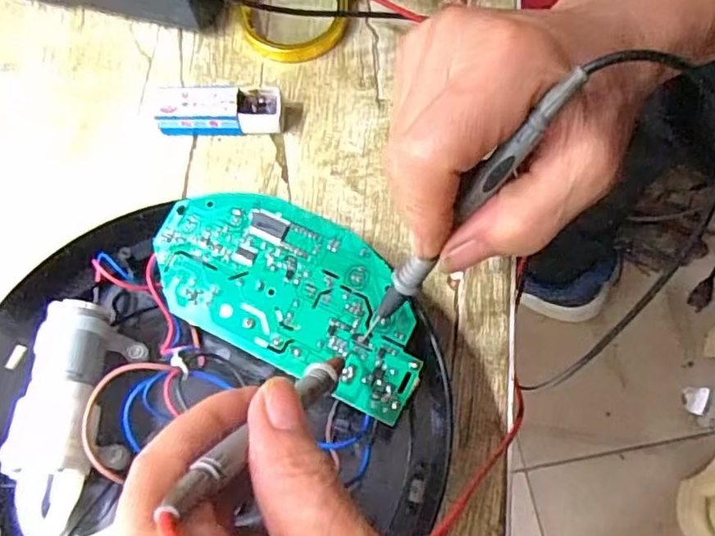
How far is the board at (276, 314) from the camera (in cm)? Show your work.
Edges: (157, 231), (422, 366)
Actual size ≈ 14.4 cm
Size in pixels = √((422 - 157)² + (366 - 231)²) = 297 px
Focal length ≈ 620 px
Depth = focal length · actual size / size in pixels = 620 · 14.4 / 297 = 30.1 cm
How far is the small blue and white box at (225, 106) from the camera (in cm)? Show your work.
Edges: (153, 110), (282, 110)
Actual size ≈ 7.7 cm
Size in pixels = 282 - 153 = 129 px
Depth = focal length · actual size / size in pixels = 620 · 7.7 / 129 = 37.0 cm
